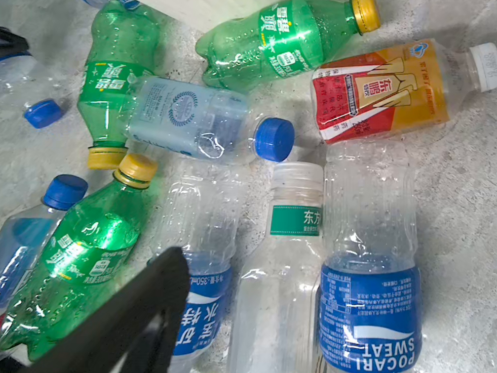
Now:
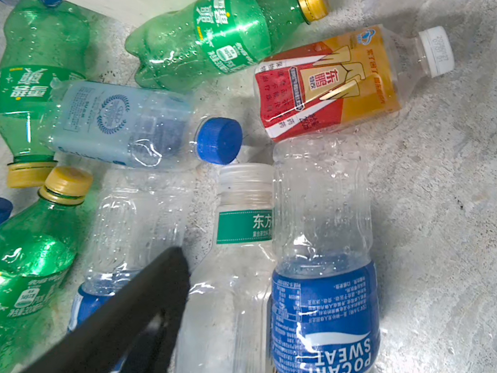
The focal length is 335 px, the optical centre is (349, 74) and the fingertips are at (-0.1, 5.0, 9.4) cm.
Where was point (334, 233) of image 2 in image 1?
[382, 233]
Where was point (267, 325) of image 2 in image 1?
[315, 315]
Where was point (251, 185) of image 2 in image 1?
[302, 182]
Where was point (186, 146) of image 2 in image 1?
[245, 142]
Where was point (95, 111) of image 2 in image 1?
[167, 105]
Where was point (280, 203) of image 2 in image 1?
[332, 201]
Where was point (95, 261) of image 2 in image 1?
[163, 240]
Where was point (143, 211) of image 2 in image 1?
[206, 199]
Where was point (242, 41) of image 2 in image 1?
[301, 49]
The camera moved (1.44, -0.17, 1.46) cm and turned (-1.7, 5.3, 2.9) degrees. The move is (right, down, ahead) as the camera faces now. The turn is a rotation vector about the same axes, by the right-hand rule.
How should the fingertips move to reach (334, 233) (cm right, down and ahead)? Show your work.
In image 1: (382, 233)
Lens distortion: small
Corrected for the turn = (382, 233) rotated by (1.7, -5.3, -2.9) degrees = (358, 219)
Shift in x = 358 - 334 = 24 px
Pixels from centre = 358 - 349 = 9 px
Depth = (focal length * move right - pixels from centre * move ahead) / shift = (335 * 1.44 - 9 * 1.46) / 24 = (482.4 - 13.14) / 24 = 469.26 / 24 = 19.6 cm
Right of the camera ~ -0.9 cm
Down from the camera ~ 8.7 cm
Offset = (right, down, depth) - fingertips = (-0.9, 8.7, 19.6) - (-0.1, 5.0, 9.4) = (-0.8, 3.7, 10.2) cm
Between the fingers? no
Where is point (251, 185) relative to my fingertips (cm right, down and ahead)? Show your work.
In image 1: (302, 182)
Lens distortion: small
Corrected for the turn = (302, 182) rotated by (1.7, -5.3, -2.9) degrees = (276, 176)
Shift in x = 276 - 251 = 25 px
Pixels from centre = 276 - 349 = -73 px
Depth = (focal length * move right - pixels from centre * move ahead) / shift = (335 * 1.44 - (-73) * 1.46) / 25 = (482.4 - (-106.58)) / 25 = 588.98 / 25 = 23.6 cm
Right of the camera ~ -6.9 cm
Down from the camera ~ 7.3 cm
Offset = (right, down, depth) - fingertips = (-6.9, 7.3, 23.6) - (-0.1, 5.0, 9.4) = (-6.8, 2.3, 14.2) cm
Between the fingers? no
